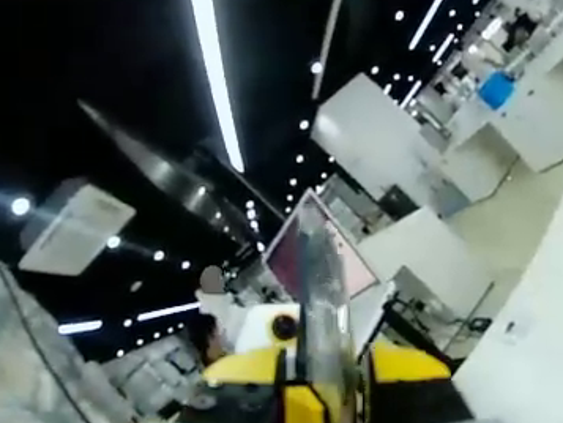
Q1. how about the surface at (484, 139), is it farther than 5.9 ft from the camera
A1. Yes

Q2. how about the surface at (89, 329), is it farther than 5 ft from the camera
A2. Yes

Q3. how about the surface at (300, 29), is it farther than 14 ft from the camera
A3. No

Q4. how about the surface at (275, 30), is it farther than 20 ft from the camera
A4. No

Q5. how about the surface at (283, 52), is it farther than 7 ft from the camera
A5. Yes

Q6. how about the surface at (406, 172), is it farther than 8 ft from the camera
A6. Yes

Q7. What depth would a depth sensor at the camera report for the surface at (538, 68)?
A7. Estimated at 6.6 ft.

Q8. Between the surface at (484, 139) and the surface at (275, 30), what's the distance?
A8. Approximately 8.6 ft.

